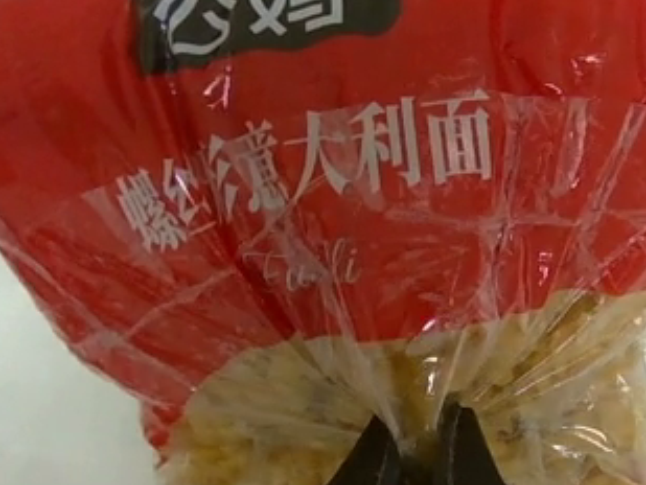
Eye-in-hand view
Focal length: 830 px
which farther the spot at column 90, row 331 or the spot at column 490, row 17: The spot at column 90, row 331.
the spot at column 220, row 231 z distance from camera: 146 mm.
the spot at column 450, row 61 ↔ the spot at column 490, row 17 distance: 10 mm.
